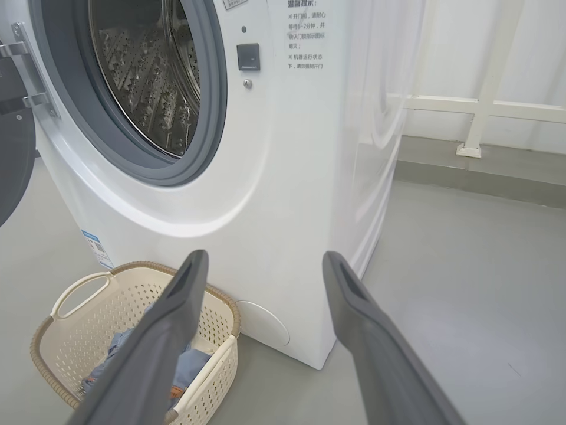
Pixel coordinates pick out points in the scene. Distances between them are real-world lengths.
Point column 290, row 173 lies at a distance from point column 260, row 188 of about 1.7 inches.
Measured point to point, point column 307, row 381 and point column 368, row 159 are 14.5 inches apart.
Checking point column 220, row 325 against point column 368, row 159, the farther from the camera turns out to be point column 220, row 325.
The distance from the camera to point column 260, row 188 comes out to 12.6 inches.
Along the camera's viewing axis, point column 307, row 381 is 18.5 inches out.
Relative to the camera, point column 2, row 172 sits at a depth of 16.5 inches.
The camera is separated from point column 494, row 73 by 36.1 inches.
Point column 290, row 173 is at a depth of 11.6 inches.
